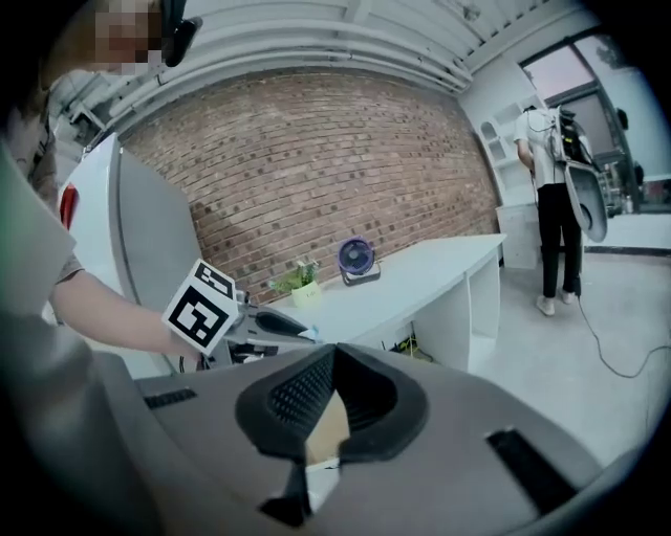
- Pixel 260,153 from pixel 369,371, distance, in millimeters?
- Roughly 1116 millimeters
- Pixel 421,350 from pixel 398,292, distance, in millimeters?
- Roughly 847 millimeters
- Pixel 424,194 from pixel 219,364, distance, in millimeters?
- Roughly 1451 millimeters
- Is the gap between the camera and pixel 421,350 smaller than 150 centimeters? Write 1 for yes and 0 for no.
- 1
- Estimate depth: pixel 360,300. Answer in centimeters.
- Roughly 50.9 centimeters
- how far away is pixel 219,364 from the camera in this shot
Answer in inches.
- Roughly 5.7 inches
